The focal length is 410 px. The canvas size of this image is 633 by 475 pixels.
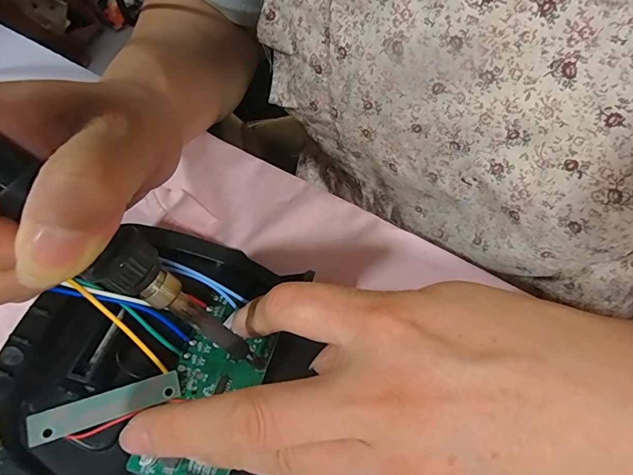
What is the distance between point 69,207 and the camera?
0.11 m

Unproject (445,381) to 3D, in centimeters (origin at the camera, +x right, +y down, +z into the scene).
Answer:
(4.0, 4.4, 12.7)

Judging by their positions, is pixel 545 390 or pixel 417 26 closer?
pixel 545 390

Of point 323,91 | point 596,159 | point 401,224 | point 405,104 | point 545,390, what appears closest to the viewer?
point 545,390

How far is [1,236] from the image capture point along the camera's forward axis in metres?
0.12

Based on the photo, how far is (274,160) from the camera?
69.7 centimetres

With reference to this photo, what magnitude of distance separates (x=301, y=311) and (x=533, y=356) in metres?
0.08

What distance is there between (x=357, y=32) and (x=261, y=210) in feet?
0.37

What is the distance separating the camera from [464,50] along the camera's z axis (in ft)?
0.56

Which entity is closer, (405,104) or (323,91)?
(405,104)

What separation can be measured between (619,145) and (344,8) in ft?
0.45

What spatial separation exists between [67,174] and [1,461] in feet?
0.37

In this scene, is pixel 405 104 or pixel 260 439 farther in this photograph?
pixel 405 104

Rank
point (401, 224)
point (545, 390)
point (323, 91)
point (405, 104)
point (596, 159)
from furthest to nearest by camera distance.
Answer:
point (401, 224) → point (323, 91) → point (405, 104) → point (596, 159) → point (545, 390)

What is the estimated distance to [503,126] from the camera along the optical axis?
0.604 feet

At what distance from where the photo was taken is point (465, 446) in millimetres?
123

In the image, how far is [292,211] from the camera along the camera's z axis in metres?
0.25

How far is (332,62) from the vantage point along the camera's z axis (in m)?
0.21

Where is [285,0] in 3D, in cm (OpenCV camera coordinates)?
(-1.6, -12.8, 21.7)

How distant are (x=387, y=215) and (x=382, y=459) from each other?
7.54 inches

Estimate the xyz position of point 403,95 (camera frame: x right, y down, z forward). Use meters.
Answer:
(0.044, -0.070, 0.198)

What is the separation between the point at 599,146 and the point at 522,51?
0.168 feet

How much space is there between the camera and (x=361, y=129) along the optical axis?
8.94 inches
